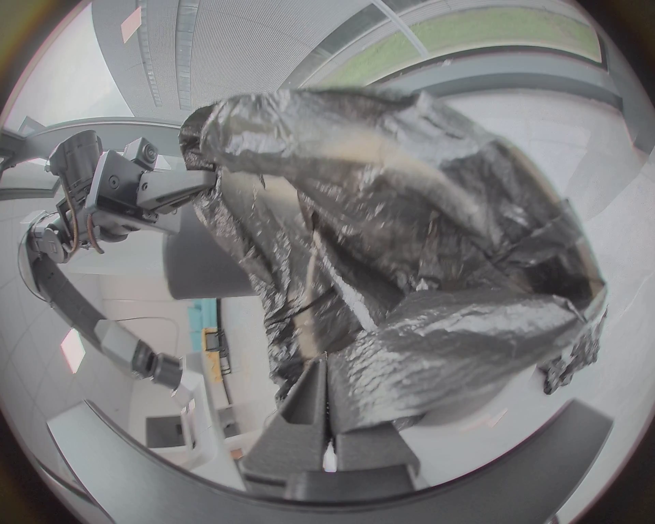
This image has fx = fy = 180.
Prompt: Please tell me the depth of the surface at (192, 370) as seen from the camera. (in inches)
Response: Measured from the camera, the surface at (192, 370) is 13.0 in away.

